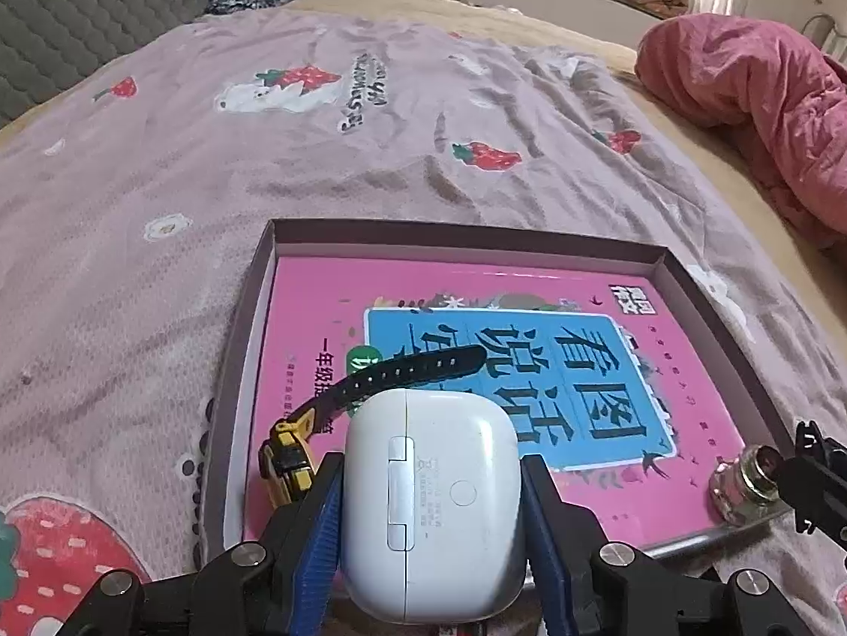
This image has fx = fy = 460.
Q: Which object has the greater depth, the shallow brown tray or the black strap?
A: The shallow brown tray.
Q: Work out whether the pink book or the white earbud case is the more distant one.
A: The pink book.
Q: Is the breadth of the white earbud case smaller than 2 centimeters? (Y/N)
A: N.
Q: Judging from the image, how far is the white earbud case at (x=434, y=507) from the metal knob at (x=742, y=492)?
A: 19.5 centimeters.
